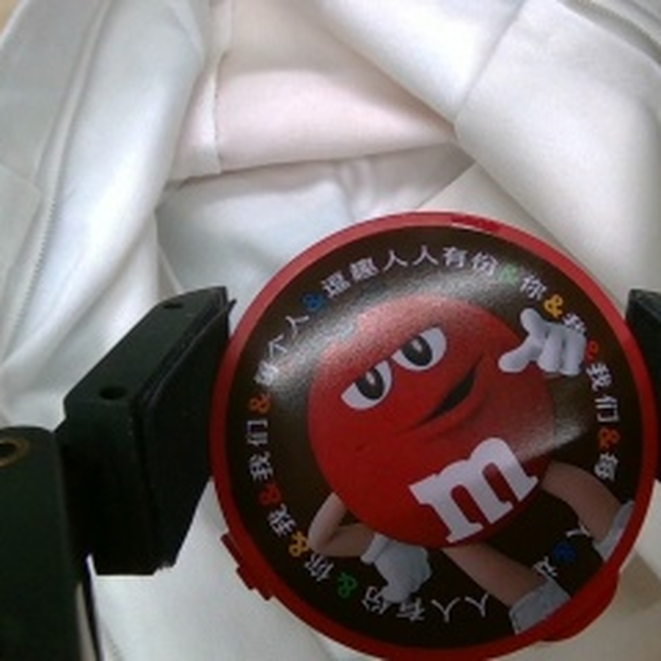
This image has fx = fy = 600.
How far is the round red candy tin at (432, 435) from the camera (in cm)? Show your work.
Actual size ≈ 5.5 cm
Endpoints: (213, 435), (654, 435)
Apparent size = 654 - 213 = 441 px
Depth = focal length * actual size / apparent size = 600 * 5.5 / 441 = 7.5 cm
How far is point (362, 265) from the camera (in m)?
0.076
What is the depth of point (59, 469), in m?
0.065
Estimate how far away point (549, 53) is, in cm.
18.9
